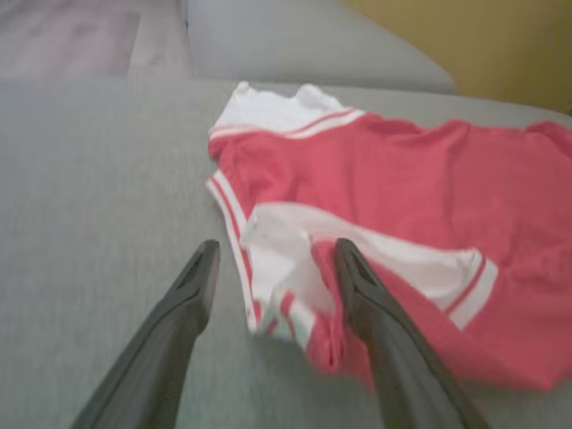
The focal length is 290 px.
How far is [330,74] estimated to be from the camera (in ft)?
1.834

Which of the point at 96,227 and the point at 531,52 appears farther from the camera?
the point at 531,52

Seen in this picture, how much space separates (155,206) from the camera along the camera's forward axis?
18.3 cm

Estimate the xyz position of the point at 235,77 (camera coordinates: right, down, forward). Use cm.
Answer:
(-9.4, -25.2, 54.1)

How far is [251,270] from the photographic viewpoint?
6.38 inches

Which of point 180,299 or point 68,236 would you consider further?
point 68,236

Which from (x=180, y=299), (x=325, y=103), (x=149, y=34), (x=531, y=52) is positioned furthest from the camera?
(x=149, y=34)

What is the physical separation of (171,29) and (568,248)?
2.028 meters

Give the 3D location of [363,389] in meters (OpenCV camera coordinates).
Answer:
(0.037, 0.085, 0.136)

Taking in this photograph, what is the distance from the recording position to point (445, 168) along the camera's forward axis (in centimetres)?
25.4

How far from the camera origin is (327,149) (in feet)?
0.802

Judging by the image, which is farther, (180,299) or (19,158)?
(19,158)

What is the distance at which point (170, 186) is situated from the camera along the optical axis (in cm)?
19.8

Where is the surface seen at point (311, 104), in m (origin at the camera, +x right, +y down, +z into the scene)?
(0.026, -0.112, 0.301)

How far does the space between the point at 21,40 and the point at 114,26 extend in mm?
482

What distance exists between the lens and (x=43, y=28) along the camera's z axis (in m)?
1.400

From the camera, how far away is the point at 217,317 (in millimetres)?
144

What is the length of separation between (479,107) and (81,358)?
54.3 cm

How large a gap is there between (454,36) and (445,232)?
0.782 m

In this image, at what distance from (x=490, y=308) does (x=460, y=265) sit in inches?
1.20

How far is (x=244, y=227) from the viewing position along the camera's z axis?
17.2 centimetres

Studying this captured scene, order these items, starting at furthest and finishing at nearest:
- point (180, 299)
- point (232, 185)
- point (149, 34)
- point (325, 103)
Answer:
1. point (149, 34)
2. point (325, 103)
3. point (232, 185)
4. point (180, 299)

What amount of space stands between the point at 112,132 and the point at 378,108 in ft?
0.937
